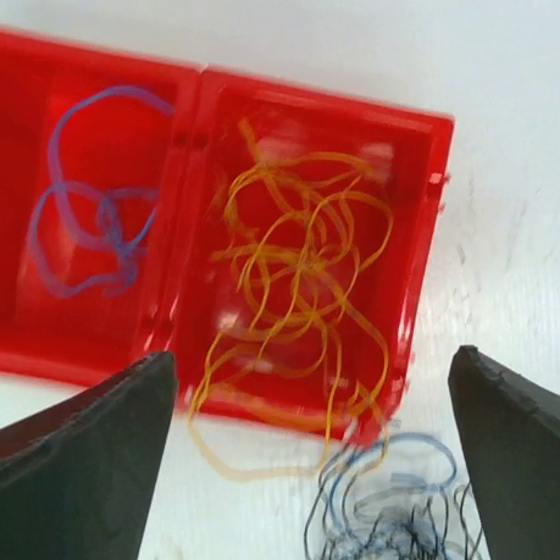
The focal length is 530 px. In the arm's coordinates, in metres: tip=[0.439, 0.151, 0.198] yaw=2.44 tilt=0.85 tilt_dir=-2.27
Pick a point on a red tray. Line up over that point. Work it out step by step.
Red tray: at (16, 330)
Where the gripper would land: (313, 311)
Gap right in the picture ≈ -0.177 m
Gap up in the picture ≈ -0.011 m
Picture right, in the arm's axes = (cos(yaw), sin(yaw)) = (cos(2.44), sin(2.44)) = (-0.764, 0.645)
Picture up, in the arm's axes = (-sin(yaw), cos(yaw)) = (-0.645, -0.764)
Move = gap right * picture right + gap up * picture up = -0.177 * (-0.764, 0.645) + (-0.011) * (-0.645, -0.764) = (0.142, -0.106) m
New position = tip + move = (0.439, 0.151) + (0.142, -0.106) = (0.581, 0.045) m
Distance to move = sqrt(0.142^2 + (-0.106)^2) = 0.177 m
Lined up already (within 0.02 m)? 0.177 >= 0.02, so no
